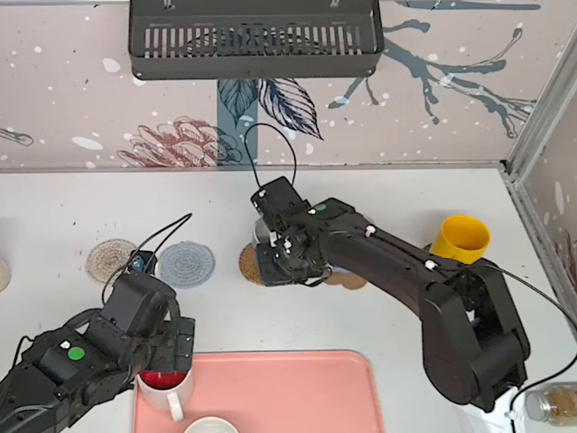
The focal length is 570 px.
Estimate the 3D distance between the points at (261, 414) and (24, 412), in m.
0.471
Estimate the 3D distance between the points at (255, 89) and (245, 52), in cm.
8.9
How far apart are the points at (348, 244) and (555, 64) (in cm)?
69.8
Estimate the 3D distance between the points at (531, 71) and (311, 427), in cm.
78.2
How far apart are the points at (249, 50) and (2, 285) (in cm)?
62.7
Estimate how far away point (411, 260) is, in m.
0.627
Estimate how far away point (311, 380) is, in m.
0.918
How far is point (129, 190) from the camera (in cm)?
126.5
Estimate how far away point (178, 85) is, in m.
1.133
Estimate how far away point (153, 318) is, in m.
0.613
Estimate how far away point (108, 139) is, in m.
1.220
